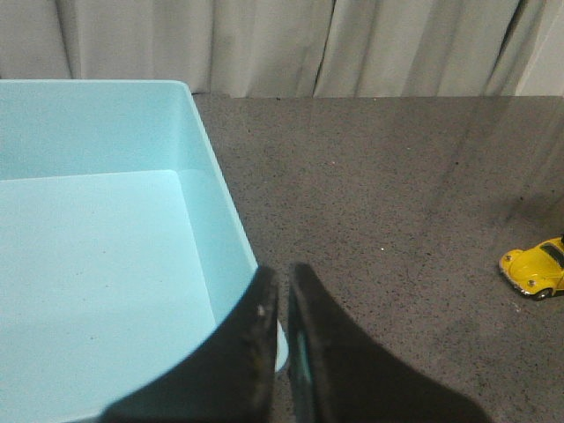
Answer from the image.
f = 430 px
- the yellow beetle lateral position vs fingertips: Right by 0.23 metres.
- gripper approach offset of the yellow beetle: 0.25 metres.
